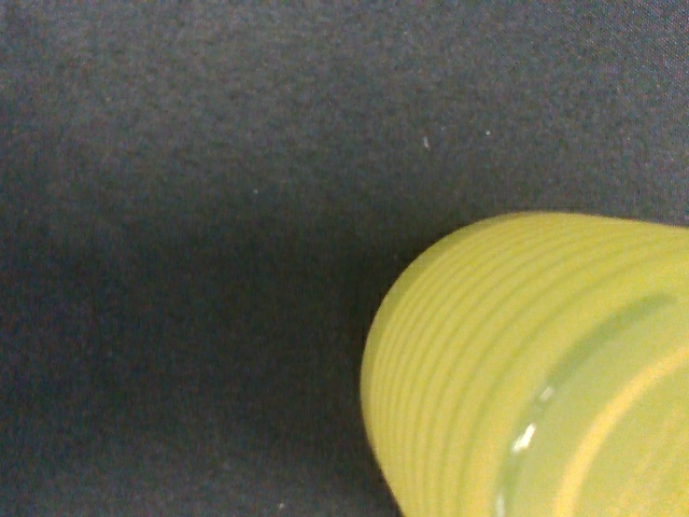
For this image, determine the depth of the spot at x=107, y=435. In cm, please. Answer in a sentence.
The distance from the camera to the spot at x=107, y=435 is 14.5 cm.
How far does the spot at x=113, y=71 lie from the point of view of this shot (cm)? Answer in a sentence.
From the lens, the spot at x=113, y=71 is about 14.5 cm away.
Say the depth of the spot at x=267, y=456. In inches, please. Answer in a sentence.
In this image, the depth of the spot at x=267, y=456 is roughly 5.7 in.
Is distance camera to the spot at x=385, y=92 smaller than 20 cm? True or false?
True
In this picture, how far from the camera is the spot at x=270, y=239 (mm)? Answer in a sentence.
The z-distance from the camera to the spot at x=270, y=239 is 145 mm.
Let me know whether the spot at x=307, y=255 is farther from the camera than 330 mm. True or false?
False
